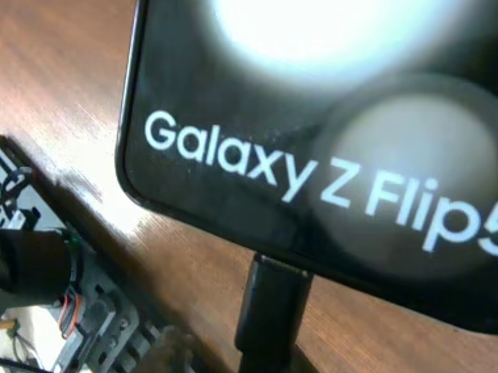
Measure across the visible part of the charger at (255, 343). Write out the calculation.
True size ≈ 1.1 cm
Opposite edges: (235, 338), (291, 352)
Apparent size = √((291 - 235)² + (352 - 338)²) = 58 px
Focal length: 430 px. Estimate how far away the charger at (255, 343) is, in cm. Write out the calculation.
Depth = focal length · true size / apparent size = 430 · 1.1 / 58 = 8.2 cm
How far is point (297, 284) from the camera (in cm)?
7.4
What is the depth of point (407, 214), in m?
0.058
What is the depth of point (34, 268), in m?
0.324
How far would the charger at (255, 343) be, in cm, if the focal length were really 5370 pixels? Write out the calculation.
Depth = focal length · true size / apparent size = 5370 · 1.1 / 58 = 101.8 cm
